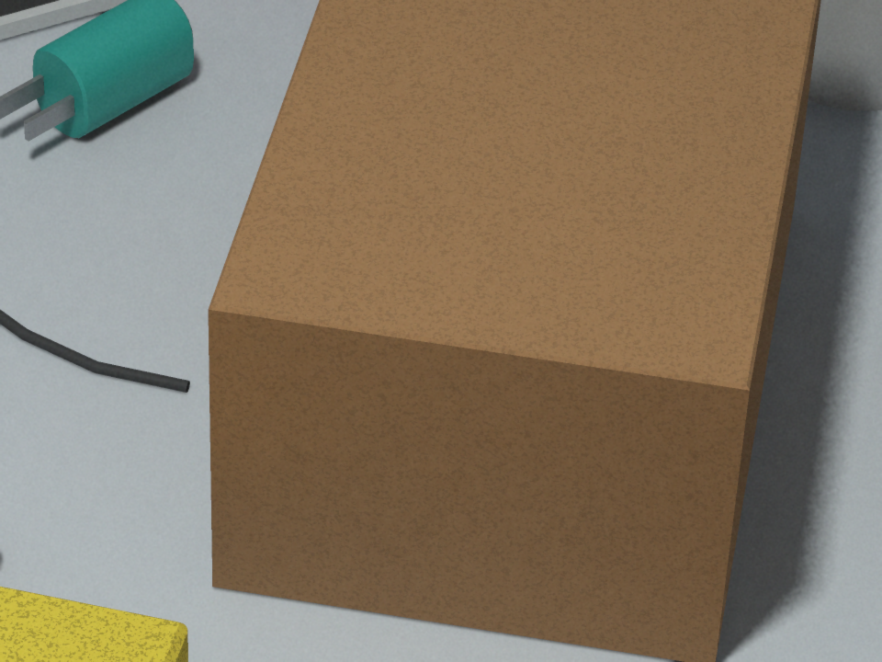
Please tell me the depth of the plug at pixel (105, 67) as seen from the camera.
Somewhere near 95.1 cm.

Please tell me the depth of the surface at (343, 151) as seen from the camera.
Somewhere near 82.0 cm.

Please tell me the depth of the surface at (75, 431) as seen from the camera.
Somewhere near 87.7 cm.

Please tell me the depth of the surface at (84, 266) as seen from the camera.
Somewhere near 92.5 cm.

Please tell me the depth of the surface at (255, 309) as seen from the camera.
Somewhere near 77.7 cm.

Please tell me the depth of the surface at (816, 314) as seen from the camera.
Somewhere near 92.0 cm.

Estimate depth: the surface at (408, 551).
81.6 cm from the camera.

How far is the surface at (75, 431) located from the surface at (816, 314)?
About 19.9 cm, straight-line.

